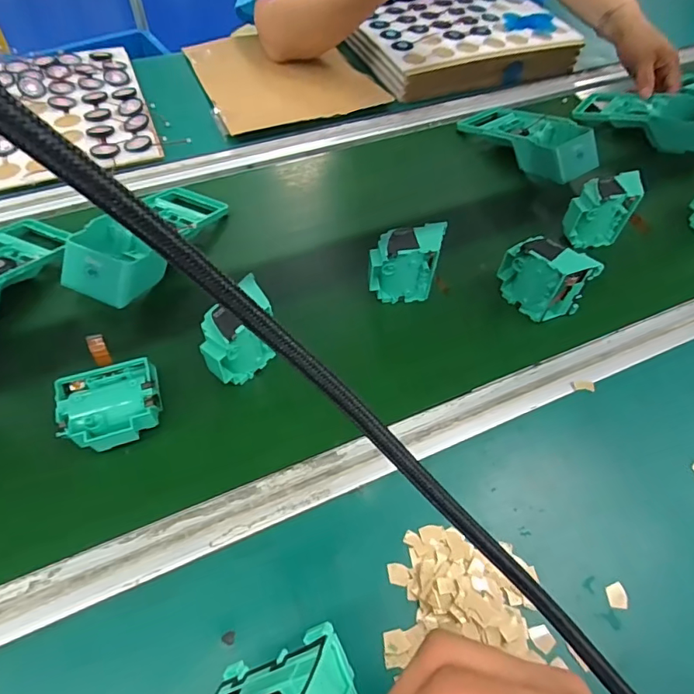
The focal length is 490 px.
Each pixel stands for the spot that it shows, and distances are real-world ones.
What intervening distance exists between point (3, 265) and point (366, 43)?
1.980 ft

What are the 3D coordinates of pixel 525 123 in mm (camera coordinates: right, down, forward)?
(249, -314, 686)

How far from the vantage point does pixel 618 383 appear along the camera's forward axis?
19.38 inches

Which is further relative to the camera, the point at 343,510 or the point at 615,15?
the point at 615,15

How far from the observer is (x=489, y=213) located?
2.164 ft

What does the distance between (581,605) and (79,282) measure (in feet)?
1.691

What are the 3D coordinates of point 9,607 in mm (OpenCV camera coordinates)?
(-234, 181, 340)

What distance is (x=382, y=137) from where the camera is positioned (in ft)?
2.284

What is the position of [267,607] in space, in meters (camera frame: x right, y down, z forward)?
(-0.057, 0.185, 0.348)

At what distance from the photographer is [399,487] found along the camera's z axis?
0.404 meters

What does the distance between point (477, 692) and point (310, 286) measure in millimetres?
421

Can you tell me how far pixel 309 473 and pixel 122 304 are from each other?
24.7 centimetres

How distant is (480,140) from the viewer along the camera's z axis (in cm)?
70.3

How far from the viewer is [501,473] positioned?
0.409 meters

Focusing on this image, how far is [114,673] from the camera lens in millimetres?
321

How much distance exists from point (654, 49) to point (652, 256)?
28.9cm

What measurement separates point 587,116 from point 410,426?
0.584 meters

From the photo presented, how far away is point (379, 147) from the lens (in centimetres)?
69.7

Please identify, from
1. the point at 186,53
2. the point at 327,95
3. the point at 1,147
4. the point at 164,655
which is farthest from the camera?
the point at 186,53

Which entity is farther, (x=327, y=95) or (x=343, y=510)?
(x=327, y=95)

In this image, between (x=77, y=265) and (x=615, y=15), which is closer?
(x=77, y=265)

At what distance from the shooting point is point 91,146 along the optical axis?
2.076ft

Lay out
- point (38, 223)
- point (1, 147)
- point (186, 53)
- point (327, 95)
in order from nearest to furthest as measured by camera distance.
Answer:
point (38, 223), point (1, 147), point (327, 95), point (186, 53)
